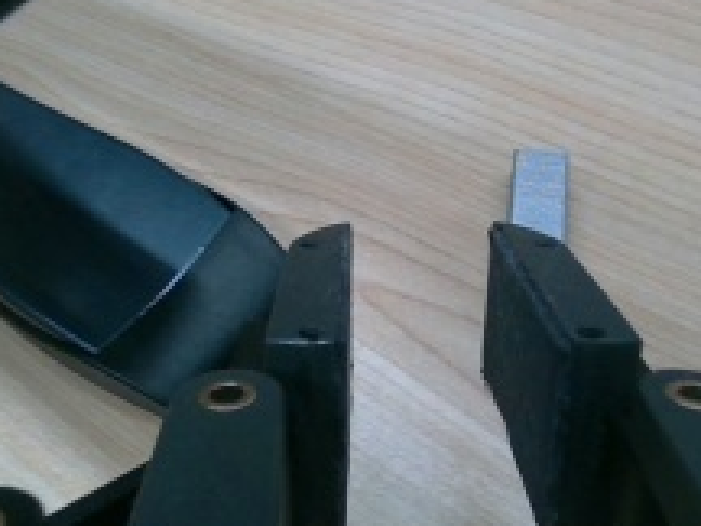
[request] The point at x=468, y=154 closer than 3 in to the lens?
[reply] no
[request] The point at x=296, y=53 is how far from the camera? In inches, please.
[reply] 8.2 in
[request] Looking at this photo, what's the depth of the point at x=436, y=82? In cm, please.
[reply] 19.8 cm
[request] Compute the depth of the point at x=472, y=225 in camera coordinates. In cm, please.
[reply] 17.1 cm
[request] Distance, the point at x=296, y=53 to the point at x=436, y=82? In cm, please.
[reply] 4.3 cm
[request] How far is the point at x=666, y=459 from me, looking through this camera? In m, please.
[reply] 0.064 m
